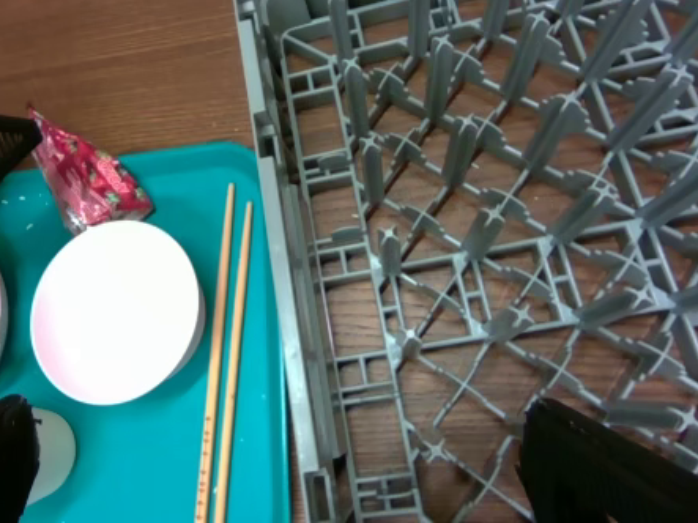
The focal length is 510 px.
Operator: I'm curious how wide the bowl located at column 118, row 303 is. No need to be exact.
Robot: 0.12 m
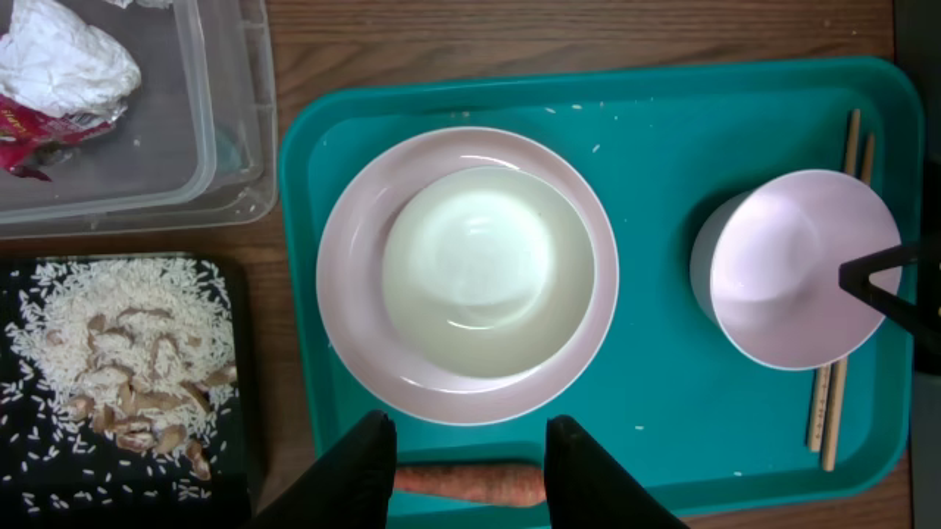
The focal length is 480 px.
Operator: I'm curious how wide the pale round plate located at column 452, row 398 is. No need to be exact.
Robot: 0.19 m
